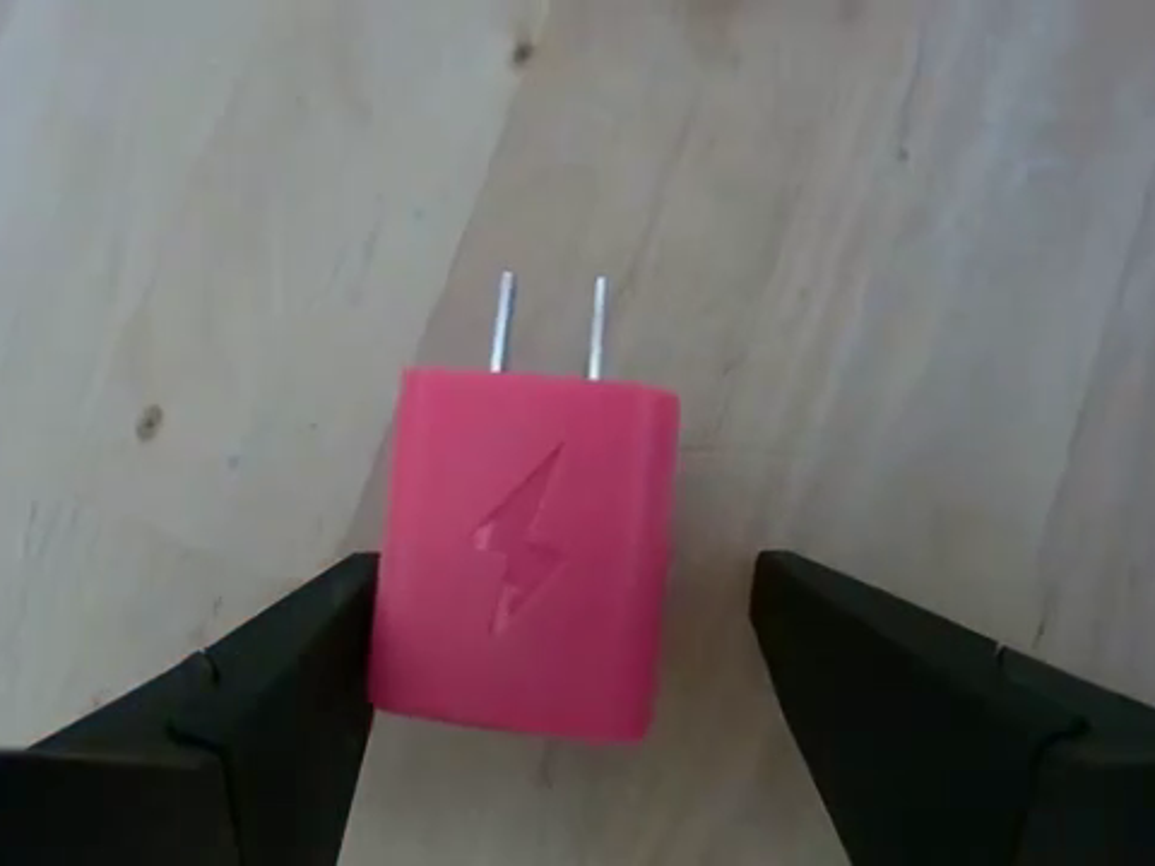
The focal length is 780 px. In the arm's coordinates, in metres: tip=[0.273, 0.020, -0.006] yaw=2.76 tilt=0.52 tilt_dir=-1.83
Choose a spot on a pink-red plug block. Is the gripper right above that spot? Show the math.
Pink-red plug block: at (525, 552)
Spot straight below the gripper: (566, 578)
Error right in the image ~ -0.004 m
Error up in the image ~ 0.003 m
Image right, in the arm's axes = (cos(yaw), sin(yaw)) = (cos(2.76), sin(2.76)) = (-0.928, 0.372)
Image up, in the arm's axes = (-sin(yaw), cos(yaw)) = (-0.372, -0.928)
Move = error right * image right + error up * image up = -0.004 * (-0.928, 0.372) + 0.003 * (-0.372, -0.928) = (0.003, -0.004) m
Target = tip + move = (0.273, 0.020) + (0.003, -0.004) = (0.276, 0.016) m
Distance to move = sqrt(0.003**2 + (-0.004)**2) = 0.005 m
Lined up (within 0.02 m)? 0.005 < 0.02, so yes
